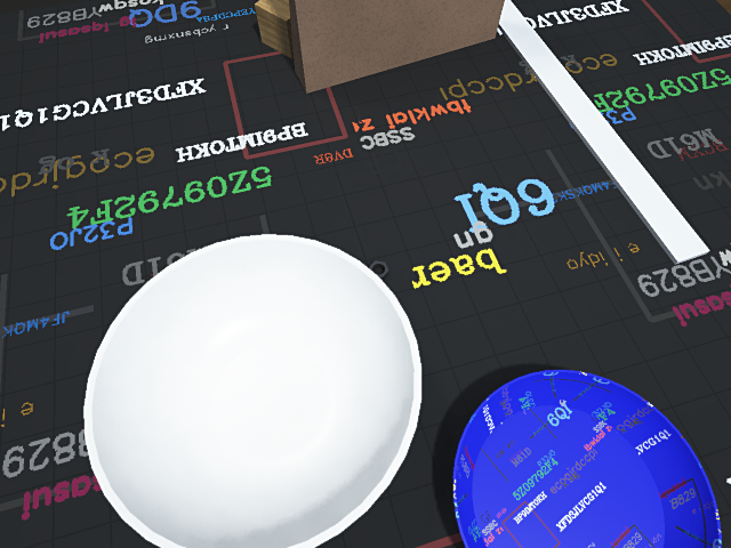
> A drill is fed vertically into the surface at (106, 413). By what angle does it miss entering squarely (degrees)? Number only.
69
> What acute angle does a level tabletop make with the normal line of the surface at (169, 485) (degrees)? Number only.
38
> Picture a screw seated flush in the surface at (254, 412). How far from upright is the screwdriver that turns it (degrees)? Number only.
0
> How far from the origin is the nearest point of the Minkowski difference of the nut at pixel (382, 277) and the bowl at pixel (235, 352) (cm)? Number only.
3
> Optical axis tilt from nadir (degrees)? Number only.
29
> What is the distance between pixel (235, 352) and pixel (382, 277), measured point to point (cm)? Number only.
8
